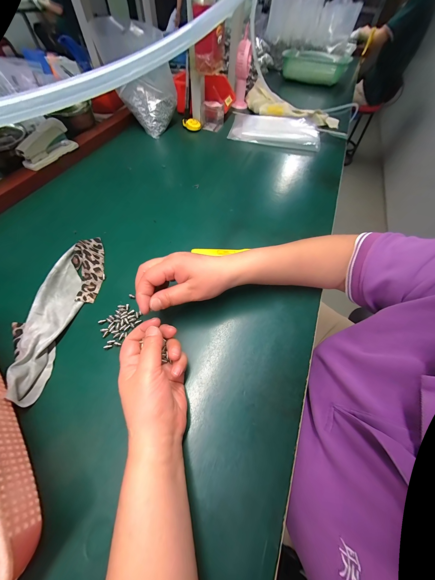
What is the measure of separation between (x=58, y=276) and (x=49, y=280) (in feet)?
0.048

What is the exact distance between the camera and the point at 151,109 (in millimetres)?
549

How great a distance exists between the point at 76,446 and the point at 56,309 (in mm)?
179

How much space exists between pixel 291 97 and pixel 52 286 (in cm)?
143.3

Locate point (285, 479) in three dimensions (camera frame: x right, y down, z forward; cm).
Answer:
(6.9, 19.2, 19.8)

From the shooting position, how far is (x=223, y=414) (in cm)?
22.4

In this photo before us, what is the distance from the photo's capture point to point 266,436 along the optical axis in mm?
214

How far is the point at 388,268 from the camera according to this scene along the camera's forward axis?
0.760 ft

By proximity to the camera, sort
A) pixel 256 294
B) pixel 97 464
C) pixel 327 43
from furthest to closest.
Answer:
pixel 327 43 → pixel 256 294 → pixel 97 464

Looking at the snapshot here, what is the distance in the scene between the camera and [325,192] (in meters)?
0.502

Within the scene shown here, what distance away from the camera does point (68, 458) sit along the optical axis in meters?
0.199

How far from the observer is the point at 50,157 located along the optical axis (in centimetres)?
43.5

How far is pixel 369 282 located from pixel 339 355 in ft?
0.337

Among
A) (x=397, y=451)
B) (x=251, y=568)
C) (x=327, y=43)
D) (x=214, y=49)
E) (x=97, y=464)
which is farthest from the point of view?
(x=327, y=43)

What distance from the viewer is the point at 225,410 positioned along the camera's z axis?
22.6cm

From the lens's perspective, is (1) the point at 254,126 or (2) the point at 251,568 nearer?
(2) the point at 251,568

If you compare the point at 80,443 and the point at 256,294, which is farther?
the point at 256,294

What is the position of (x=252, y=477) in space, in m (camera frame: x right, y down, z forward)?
(0.036, 0.191, 0.198)

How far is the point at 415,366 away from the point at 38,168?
70.8 centimetres

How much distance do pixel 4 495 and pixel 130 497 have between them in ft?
0.311

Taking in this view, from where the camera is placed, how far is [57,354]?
25.4 cm

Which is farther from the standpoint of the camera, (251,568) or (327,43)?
(327,43)

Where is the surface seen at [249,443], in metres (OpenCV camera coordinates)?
(0.035, 0.166, 0.211)
